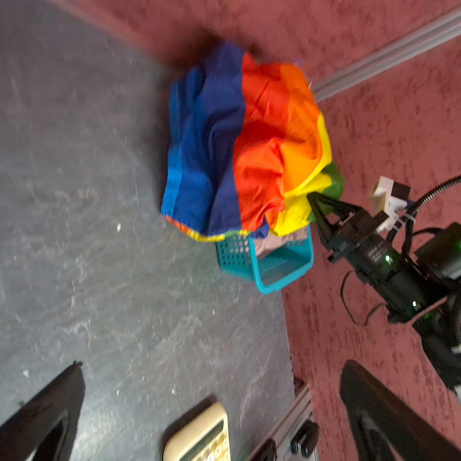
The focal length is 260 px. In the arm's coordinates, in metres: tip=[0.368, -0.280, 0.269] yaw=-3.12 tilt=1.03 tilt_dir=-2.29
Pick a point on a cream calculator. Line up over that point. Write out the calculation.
Cream calculator: pixel (197, 435)
Where the gripper would land: (16, 323)
Offset right in the picture ~ 0.241 m
Offset up in the picture ~ -0.169 m
Picture right, in the arm's axes = (cos(yaw), sin(yaw)) = (cos(-3.12), sin(-3.12)) = (-1.000, -0.022)
Picture up, in the arm's axes = (-sin(yaw), cos(yaw)) = (0.022, -1.000)
Move = offset right * picture right + offset up * picture up = 0.241 * (-1.000, -0.022) + (-0.169) * (0.022, -1.000) = (-0.245, 0.164) m
New position = tip + move = (0.368, -0.280) + (-0.245, 0.164) = (0.123, -0.116) m
Length of the move = sqrt((-0.245)**2 + 0.164**2) = 0.295 m
Lined up to begin with (within 0.02 m)? 0.295 >= 0.02, so no
